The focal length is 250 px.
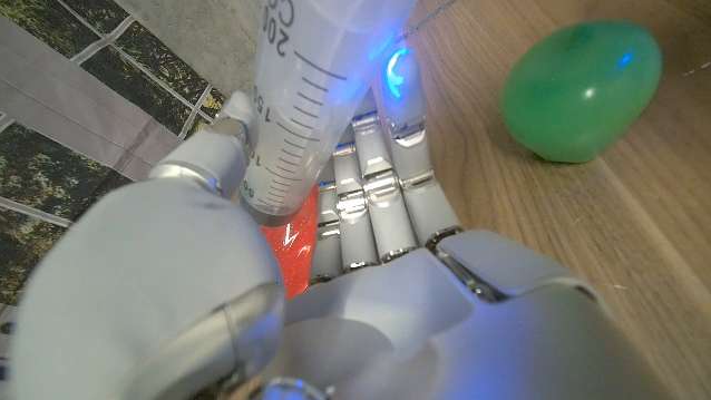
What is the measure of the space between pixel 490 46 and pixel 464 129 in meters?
0.118

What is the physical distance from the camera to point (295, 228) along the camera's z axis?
318 millimetres

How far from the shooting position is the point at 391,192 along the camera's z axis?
104mm

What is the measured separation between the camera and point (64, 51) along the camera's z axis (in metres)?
0.456

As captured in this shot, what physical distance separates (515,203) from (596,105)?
0.073 meters

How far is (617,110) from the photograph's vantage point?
134 millimetres

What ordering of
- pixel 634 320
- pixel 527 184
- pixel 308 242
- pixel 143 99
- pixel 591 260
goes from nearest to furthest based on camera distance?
1. pixel 634 320
2. pixel 591 260
3. pixel 527 184
4. pixel 308 242
5. pixel 143 99

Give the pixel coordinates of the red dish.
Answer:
(291, 251)

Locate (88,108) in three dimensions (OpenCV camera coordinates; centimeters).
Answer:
(-49.8, -15.6, 45.7)

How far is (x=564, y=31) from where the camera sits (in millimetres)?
149

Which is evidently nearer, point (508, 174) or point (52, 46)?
point (508, 174)

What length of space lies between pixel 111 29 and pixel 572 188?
0.866 m

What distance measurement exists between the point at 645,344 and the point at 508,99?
0.138 metres

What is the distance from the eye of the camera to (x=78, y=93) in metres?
0.452

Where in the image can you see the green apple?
(580, 90)

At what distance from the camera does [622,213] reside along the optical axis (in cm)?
15.1

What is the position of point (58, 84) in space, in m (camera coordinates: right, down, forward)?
(-0.525, -0.188, 0.434)

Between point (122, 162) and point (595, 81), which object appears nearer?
point (595, 81)

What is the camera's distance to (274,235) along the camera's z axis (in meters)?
0.323

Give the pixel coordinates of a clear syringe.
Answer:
(296, 99)
